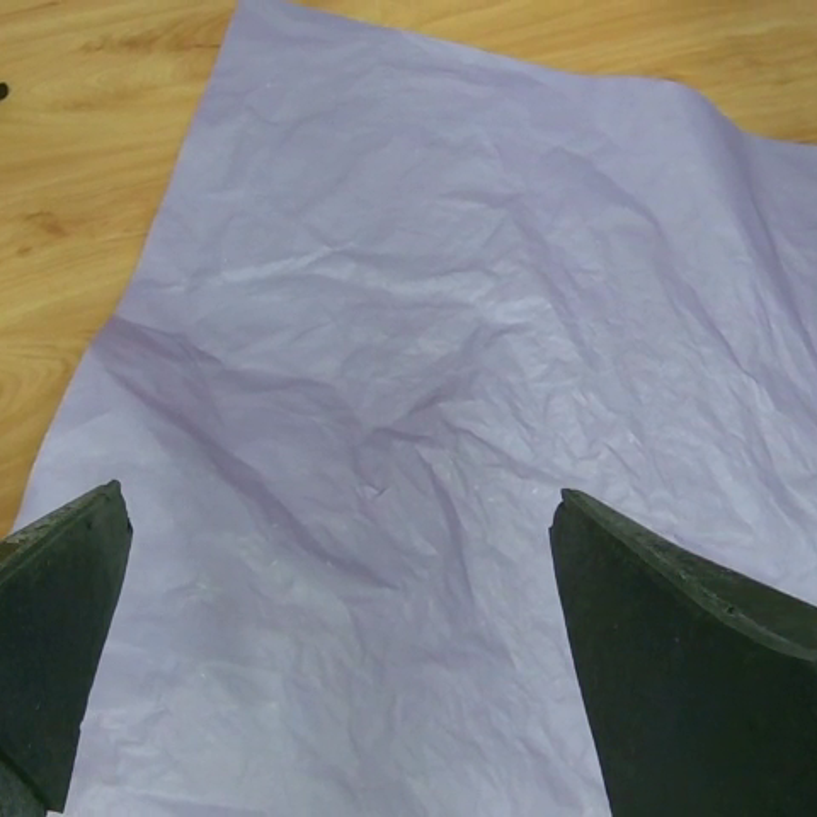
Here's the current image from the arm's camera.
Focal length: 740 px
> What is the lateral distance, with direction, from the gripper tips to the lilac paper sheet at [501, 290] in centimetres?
8.8 cm right
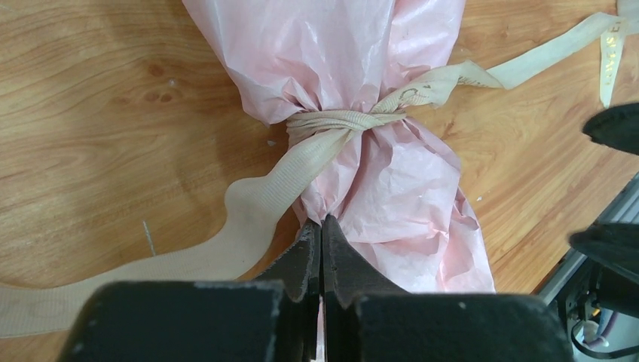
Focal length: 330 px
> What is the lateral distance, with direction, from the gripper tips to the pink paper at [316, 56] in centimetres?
0.2 cm left
